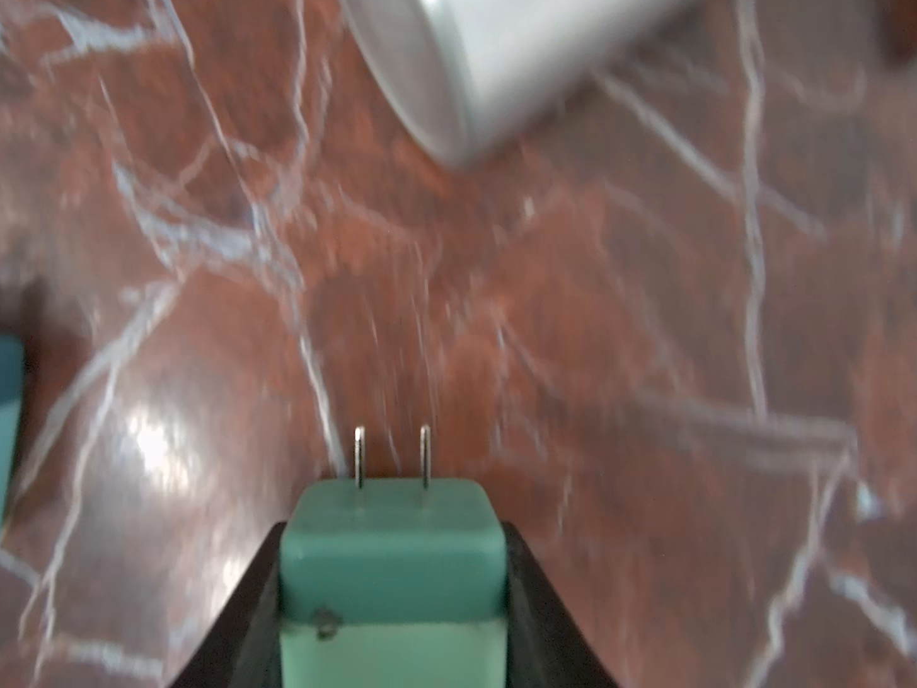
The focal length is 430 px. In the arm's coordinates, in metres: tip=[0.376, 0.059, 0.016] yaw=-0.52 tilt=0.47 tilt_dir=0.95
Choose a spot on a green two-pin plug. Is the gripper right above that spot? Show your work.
Green two-pin plug: pixel (391, 560)
Going straight down, the gripper lands at: (398, 553)
Error right in the picture ≈ -0.001 m
Error up in the picture ≈ 0.008 m
Picture right, in the arm's axes = (cos(yaw), sin(yaw)) = (cos(-0.52), sin(-0.52)) = (0.868, -0.497)
Picture up, in the arm's axes = (-sin(yaw), cos(yaw)) = (0.497, 0.868)
Move = error right × picture right + error up × picture up = -0.001 × (0.868, -0.497) + 0.008 × (0.497, 0.868) = (0.003, 0.007) m
Target = tip + move = (0.376, 0.059) + (0.003, 0.007) = (0.379, 0.066) m
Distance to move = √(0.003² + 0.007²) = 0.008 m
Lined up (within 0.02 m)? 0.008 < 0.02, so yes
